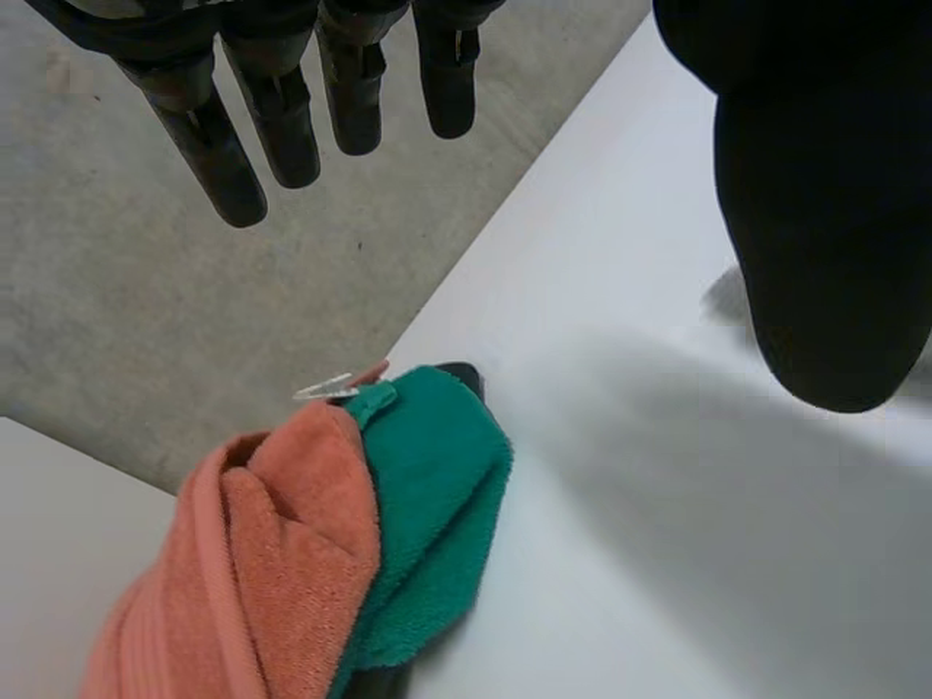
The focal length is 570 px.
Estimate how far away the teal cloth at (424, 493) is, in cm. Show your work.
True span ≈ 16.9 cm
Edge pixels: (415, 654), (432, 367)
Span in the image = sqrt((432 - 415)^2 + (654 - 367)^2) = 288 px
Depth = focal length * true span / span in the image = 570 * 16.9 / 288 = 33.4 cm
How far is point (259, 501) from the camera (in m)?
0.296
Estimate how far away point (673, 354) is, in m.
0.284
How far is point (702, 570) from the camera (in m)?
0.208
